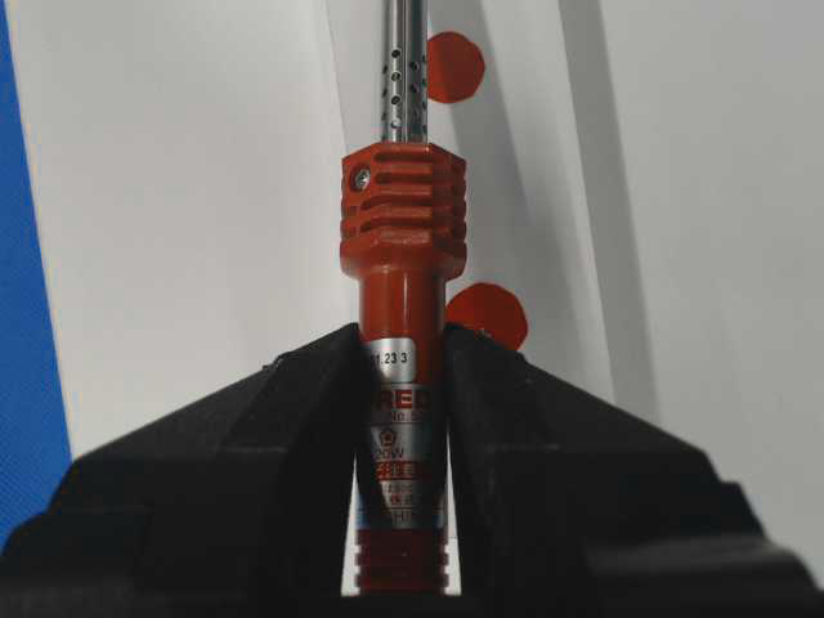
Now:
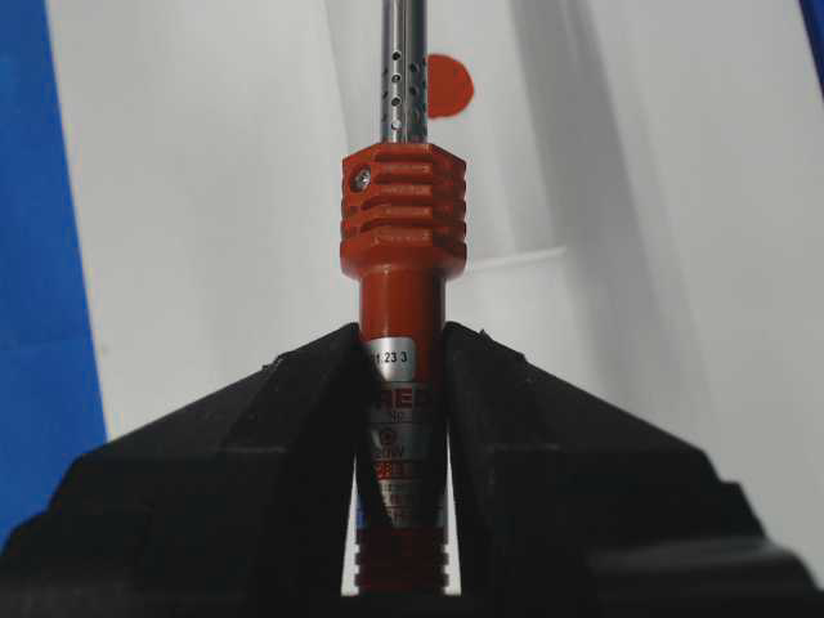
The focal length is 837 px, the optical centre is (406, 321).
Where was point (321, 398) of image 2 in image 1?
on the gripper
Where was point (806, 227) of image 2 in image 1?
out of view
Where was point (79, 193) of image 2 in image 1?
[72, 388]
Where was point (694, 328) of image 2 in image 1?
hidden
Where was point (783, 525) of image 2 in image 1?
out of view
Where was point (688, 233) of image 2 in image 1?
[776, 471]
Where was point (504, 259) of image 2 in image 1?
hidden
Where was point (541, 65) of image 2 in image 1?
[609, 259]
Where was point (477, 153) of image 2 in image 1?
hidden
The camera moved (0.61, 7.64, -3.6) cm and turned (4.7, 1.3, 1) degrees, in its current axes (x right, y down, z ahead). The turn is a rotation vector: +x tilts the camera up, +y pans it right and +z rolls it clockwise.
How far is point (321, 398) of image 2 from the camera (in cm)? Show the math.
Match in image 1: it moves with the camera, so can't triangulate
Depth: about 10.5 cm
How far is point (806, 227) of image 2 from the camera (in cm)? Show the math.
Match in image 1: out of view, so can't triangulate
Depth: about 23.5 cm
